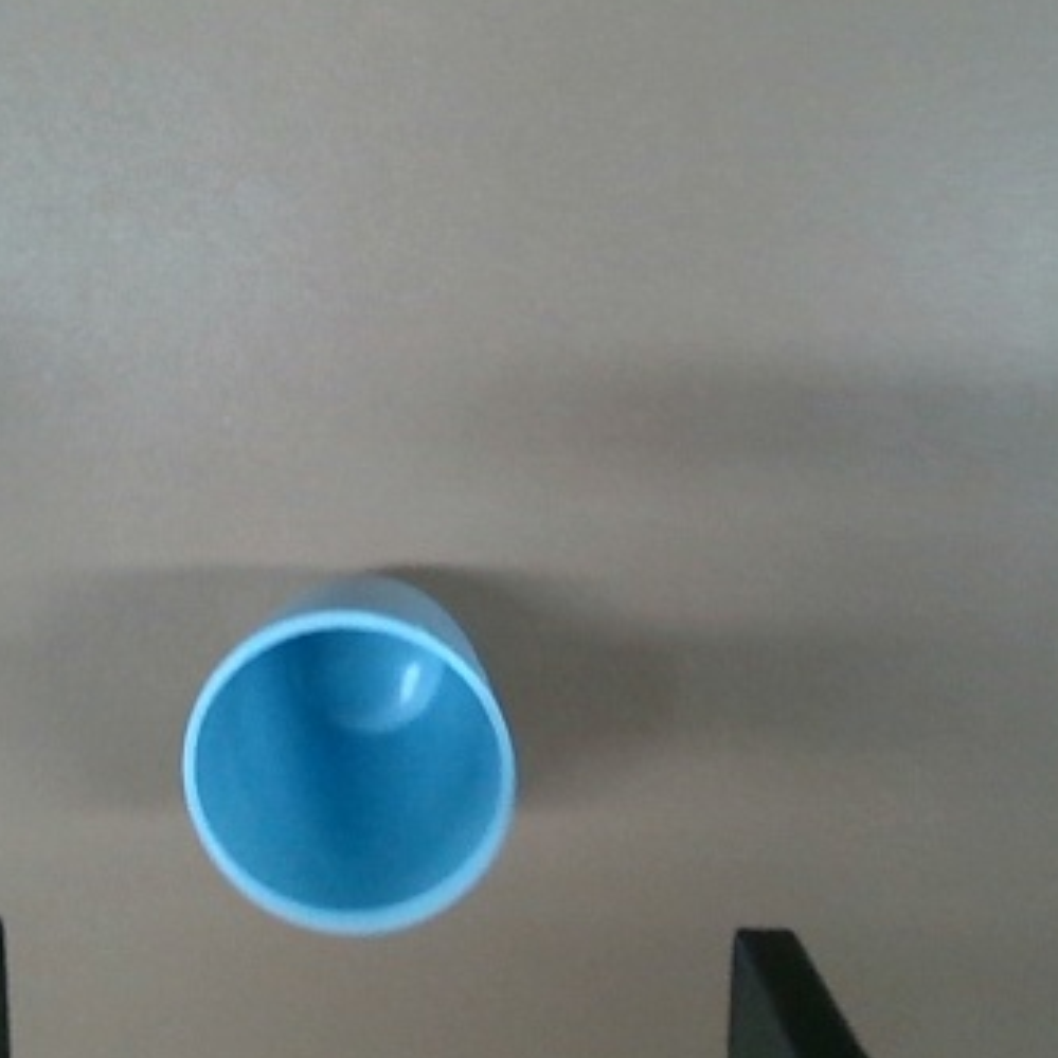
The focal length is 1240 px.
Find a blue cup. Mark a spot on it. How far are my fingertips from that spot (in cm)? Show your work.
Where the fingertips would meet: at (371, 997), depth: about 16.4 cm
Blue cup: at (351, 757), depth: about 38.8 cm
Ahead = object depth - fingertip depth = 38.8 - 16.4 = 22.4 cm
Right of the fingertips: about -2.0 cm
Down from the fingertips: about 0.9 cm
Straight-line distance = sqrt(ahead^2 + right^2 + down^2) = sqrt(22.4^2 + (-2.0)^2 + 0.9^2) = 22.5 cm
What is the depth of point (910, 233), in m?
0.371
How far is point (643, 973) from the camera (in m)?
0.414
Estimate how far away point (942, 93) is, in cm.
36.4
